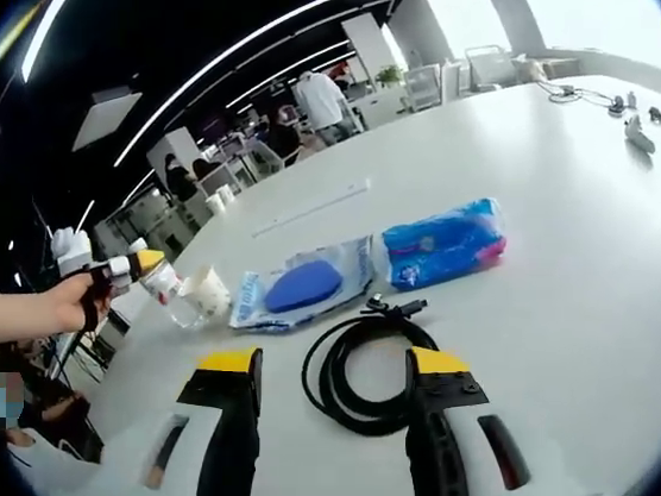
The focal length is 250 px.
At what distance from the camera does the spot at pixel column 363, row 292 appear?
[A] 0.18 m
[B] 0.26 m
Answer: [B] 0.26 m
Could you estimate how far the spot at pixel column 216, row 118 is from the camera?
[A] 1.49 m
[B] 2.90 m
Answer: [B] 2.90 m
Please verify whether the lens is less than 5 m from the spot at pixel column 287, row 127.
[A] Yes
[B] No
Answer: [A] Yes
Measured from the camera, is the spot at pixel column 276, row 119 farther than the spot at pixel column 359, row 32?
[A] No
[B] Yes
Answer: [A] No
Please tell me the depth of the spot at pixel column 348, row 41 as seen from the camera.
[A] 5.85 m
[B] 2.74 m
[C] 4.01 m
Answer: [C] 4.01 m
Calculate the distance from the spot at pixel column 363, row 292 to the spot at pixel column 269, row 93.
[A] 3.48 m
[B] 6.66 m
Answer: [A] 3.48 m
